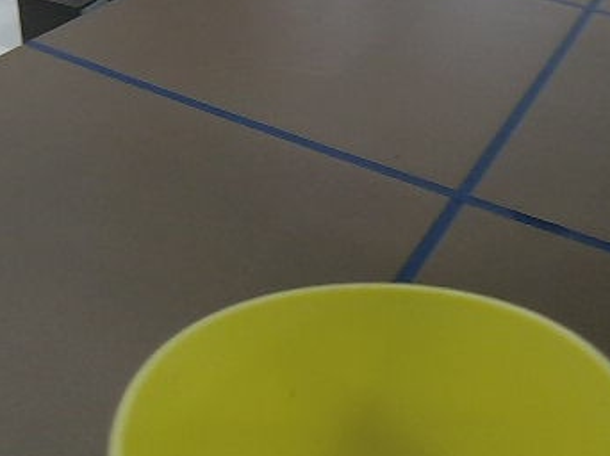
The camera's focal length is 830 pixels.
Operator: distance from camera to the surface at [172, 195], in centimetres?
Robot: The surface at [172, 195] sits about 54.6 centimetres away.
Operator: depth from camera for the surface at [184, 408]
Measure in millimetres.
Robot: The camera is 138 millimetres from the surface at [184, 408].
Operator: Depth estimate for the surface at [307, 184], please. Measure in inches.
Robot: It's about 22.4 inches away.
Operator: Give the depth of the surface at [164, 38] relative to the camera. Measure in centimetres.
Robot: I'd estimate 72.2 centimetres.
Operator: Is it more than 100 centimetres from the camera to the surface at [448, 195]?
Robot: no
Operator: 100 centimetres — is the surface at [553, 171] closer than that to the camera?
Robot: yes
